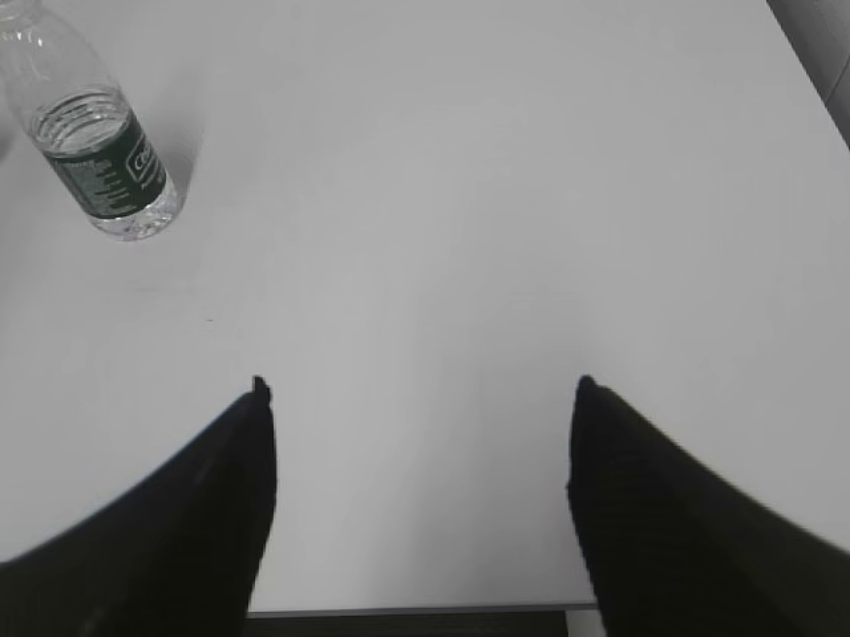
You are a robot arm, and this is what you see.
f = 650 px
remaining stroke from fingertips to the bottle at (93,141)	30 cm
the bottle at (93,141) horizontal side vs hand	left
